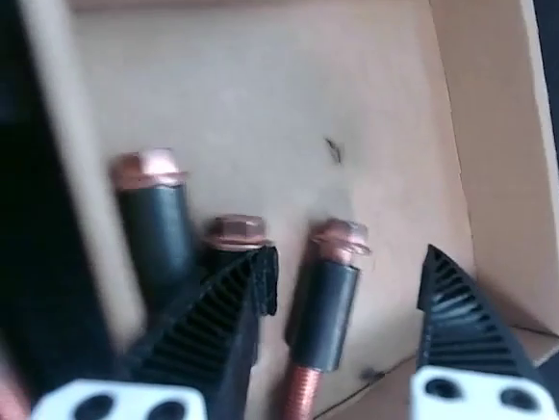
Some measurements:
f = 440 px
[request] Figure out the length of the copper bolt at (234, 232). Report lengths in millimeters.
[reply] Around 20 mm long.
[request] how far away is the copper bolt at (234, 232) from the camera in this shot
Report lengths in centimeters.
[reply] Its depth is about 13.5 cm.
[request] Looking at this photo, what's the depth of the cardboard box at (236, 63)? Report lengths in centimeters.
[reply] Around 15.2 cm.
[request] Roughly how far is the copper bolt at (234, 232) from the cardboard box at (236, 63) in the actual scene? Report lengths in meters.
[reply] roughly 0.060 m
